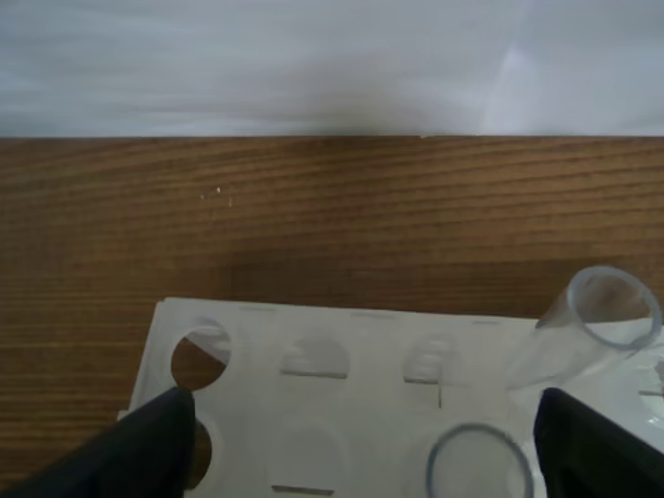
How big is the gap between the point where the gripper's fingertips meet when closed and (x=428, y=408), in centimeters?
2.5

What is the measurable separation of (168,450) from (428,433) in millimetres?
61

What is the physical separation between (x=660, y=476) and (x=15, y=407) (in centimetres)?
24.5

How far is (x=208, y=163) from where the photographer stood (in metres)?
0.26

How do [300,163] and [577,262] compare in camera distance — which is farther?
[300,163]

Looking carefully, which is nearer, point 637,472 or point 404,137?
point 637,472

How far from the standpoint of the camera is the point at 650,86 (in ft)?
0.70

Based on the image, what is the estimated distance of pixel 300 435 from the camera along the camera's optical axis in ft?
0.37

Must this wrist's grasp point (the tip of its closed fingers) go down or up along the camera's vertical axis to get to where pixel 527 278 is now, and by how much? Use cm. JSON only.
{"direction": "up", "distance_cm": 2.1}

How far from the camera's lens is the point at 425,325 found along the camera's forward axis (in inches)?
4.80

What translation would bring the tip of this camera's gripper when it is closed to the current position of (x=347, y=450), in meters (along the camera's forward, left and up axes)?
(0.015, 0.003, -0.014)

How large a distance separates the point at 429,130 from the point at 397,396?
17.8 cm

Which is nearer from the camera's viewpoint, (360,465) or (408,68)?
(360,465)

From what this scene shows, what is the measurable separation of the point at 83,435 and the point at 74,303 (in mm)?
64

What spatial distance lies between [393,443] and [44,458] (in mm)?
170

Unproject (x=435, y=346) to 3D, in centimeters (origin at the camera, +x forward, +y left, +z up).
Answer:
(12.0, -2.8, -2.6)

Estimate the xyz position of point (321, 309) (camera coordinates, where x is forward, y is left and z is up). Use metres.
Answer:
(0.125, 0.003, -0.017)

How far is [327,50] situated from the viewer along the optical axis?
0.689 feet

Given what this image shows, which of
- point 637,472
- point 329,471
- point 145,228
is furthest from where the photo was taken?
point 145,228

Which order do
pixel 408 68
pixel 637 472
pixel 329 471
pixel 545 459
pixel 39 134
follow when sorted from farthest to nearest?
pixel 39 134
pixel 408 68
pixel 329 471
pixel 545 459
pixel 637 472

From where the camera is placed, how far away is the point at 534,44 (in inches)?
7.75

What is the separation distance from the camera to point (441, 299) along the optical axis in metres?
0.21

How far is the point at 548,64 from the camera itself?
20.6 centimetres

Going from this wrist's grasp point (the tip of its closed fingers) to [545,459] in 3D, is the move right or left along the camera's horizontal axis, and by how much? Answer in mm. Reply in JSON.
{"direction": "right", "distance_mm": 36}

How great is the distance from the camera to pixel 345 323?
12.3 centimetres

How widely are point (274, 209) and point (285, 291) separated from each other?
0.05 metres

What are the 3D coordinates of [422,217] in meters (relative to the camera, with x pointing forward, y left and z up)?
(0.234, -0.048, 0.016)
